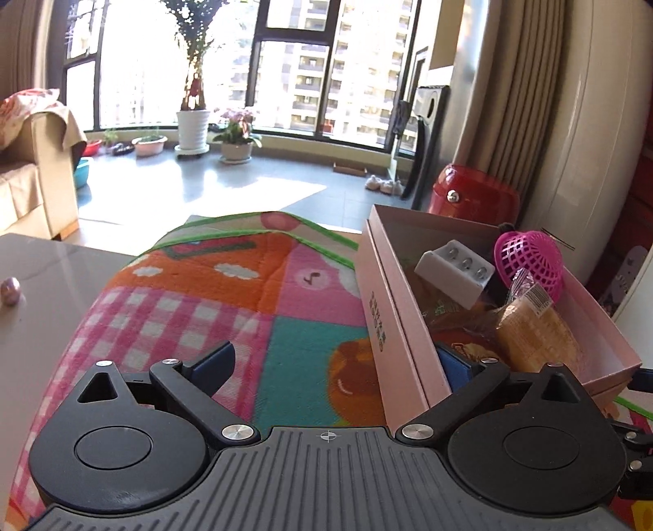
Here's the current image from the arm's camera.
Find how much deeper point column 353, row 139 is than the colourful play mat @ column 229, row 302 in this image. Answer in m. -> Approx. 2.467 m
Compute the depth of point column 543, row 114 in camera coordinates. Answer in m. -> Approx. 0.764 m
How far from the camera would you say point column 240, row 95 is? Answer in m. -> Approx. 2.430 m
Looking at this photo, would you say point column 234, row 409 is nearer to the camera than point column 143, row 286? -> Yes
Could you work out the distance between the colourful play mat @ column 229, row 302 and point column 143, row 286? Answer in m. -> Approx. 0.078 m
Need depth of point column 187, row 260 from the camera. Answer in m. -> Approx. 0.261 m
